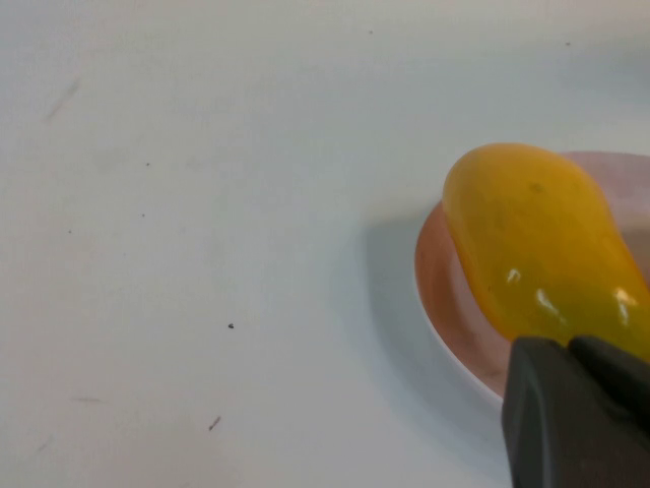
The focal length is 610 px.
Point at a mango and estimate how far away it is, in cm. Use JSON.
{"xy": [551, 271], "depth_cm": 21.6}
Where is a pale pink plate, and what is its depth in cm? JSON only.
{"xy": [465, 334], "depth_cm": 26.8}
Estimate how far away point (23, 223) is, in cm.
34.6
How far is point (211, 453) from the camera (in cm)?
23.5
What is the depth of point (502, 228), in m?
0.234
